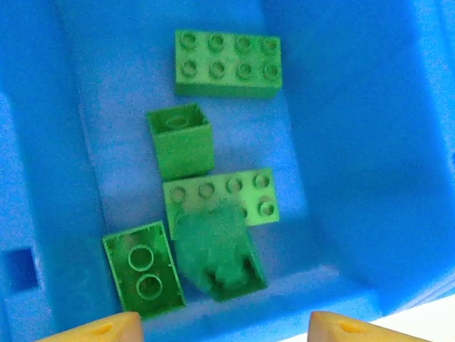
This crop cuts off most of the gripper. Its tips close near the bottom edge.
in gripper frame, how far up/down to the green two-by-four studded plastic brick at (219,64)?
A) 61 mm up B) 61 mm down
A)
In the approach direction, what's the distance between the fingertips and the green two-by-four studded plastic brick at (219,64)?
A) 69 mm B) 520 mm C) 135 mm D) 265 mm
C)
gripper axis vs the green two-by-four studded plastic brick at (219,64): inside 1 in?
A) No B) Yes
A)
